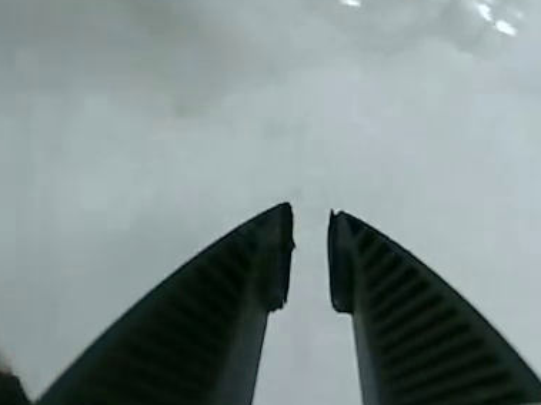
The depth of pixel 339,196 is 18.9 cm.
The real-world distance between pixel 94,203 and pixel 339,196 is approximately 7.0 cm.
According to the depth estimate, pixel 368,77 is 17.8 cm from the camera.
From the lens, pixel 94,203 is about 19.1 cm away.
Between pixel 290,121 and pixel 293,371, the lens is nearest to pixel 290,121.
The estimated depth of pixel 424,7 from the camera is 17.1 cm.
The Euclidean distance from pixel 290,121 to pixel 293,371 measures 8.4 cm.
